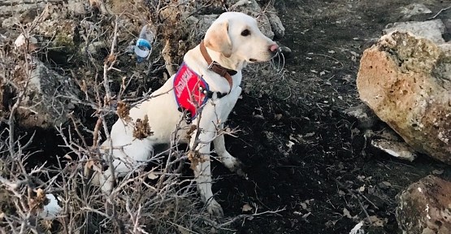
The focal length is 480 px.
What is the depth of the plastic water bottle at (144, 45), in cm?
412.5
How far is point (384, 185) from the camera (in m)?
3.884
